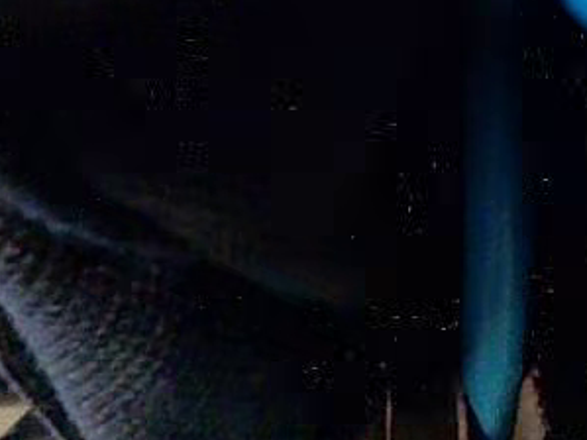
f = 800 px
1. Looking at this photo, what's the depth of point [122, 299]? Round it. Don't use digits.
Seven centimetres
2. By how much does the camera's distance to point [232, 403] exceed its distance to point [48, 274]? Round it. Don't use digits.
Two centimetres
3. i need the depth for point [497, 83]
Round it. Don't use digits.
Six centimetres
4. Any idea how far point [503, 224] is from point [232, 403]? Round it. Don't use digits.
Three centimetres
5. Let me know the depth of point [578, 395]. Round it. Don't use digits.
Seven centimetres
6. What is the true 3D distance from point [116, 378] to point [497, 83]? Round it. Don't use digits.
Four centimetres
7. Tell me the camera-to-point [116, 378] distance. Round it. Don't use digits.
Seven centimetres
